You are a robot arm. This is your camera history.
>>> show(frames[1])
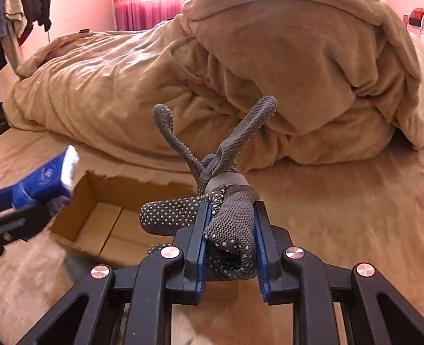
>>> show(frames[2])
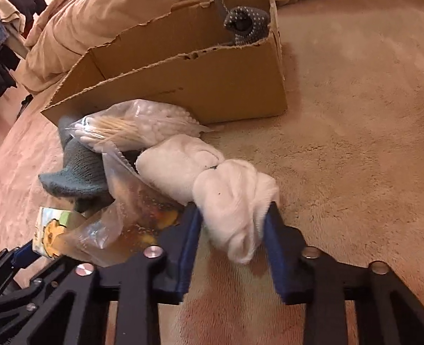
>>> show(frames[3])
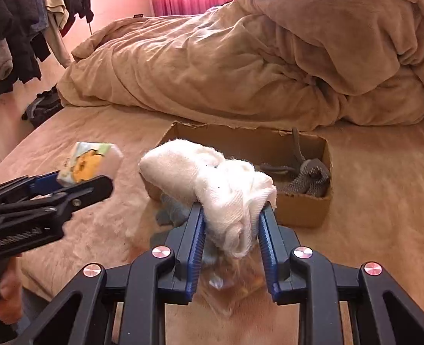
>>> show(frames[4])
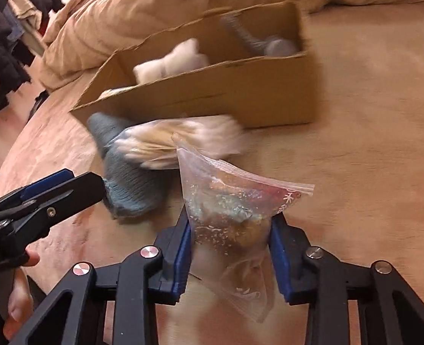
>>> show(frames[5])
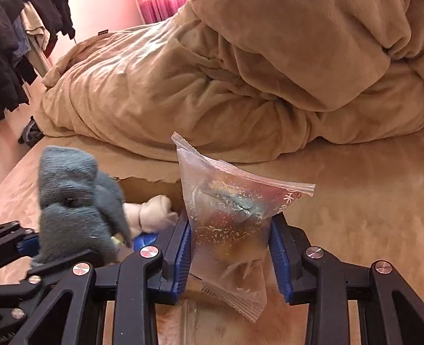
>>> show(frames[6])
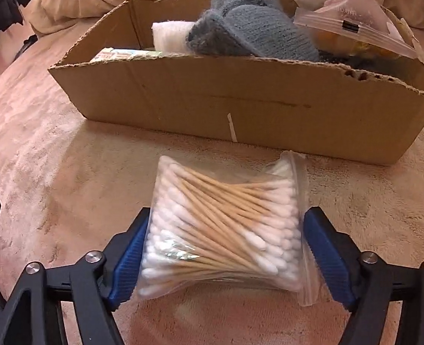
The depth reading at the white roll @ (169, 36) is 16.8cm.
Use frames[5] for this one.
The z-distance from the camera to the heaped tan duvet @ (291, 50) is 21.3cm.
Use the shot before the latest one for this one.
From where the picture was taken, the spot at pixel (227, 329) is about 21.3cm away.
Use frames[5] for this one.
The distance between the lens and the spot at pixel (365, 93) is 28.4cm.
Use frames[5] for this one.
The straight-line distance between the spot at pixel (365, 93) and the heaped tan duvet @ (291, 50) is 16.5cm.
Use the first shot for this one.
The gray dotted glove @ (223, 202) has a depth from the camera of 11.9cm.
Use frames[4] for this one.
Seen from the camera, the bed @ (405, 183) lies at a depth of 11.4cm.
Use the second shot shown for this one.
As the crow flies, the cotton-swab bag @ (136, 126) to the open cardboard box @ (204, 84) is 5.4cm.
